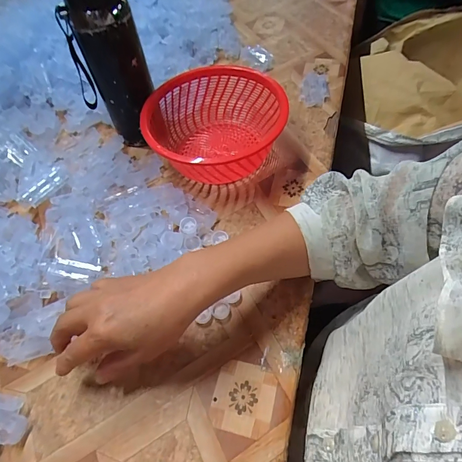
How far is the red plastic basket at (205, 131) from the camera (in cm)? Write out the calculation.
Edge pixels: (139, 122), (287, 122)
Actual span ≈ 19.9 cm
Apparent span = 287 - 139 = 148 px
Focal length ≈ 360 px
Distance from the camera = focal length · actual span / apparent span = 360 · 19.9 / 148 = 48.4 cm
